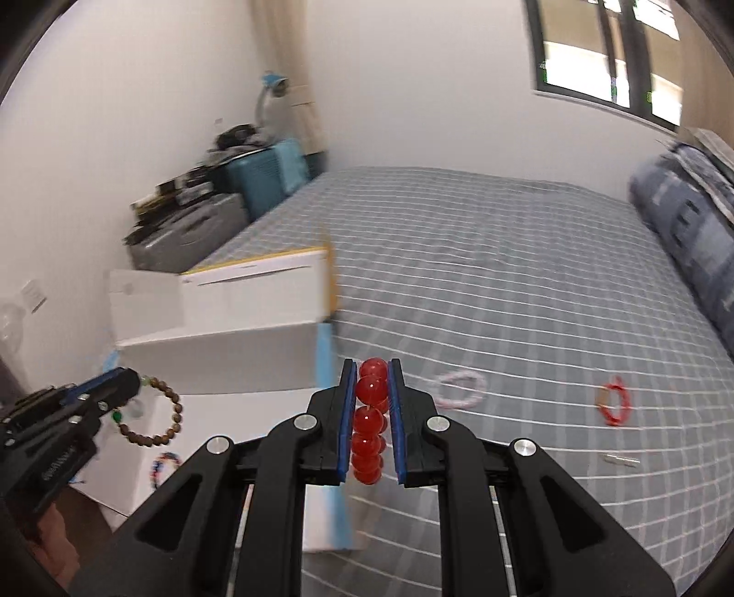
From the viewpoint, the surface at (523, 356) is farther than the surface at (331, 417) by approximately 305 millimeters.
The Euclidean distance from the surface at (523, 356) to the surface at (576, 269) measures 367 millimeters.
In this image, the depth of the surface at (576, 269) is roughly 569 millimeters.
From the lens, the surface at (321, 383) is about 246 millimeters away.
The picture puts the surface at (337, 156) at a depth of 1243 millimeters.
The depth at the surface at (260, 442) is 70 millimeters.
